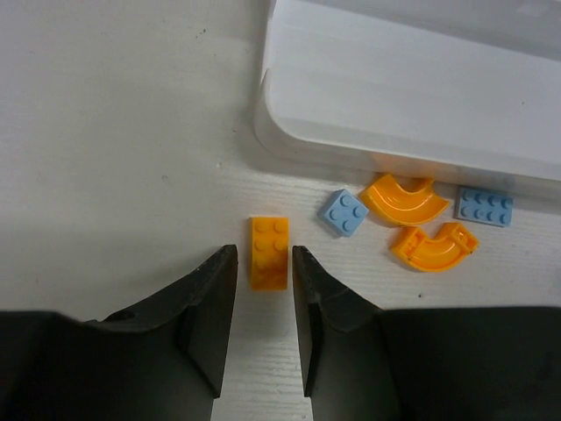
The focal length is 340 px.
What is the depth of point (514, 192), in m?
0.178
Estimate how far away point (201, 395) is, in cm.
8.3
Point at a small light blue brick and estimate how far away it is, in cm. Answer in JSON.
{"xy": [344, 212], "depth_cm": 15.4}
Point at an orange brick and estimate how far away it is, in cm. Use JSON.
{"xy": [269, 231], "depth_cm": 14.9}
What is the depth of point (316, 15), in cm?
15.9
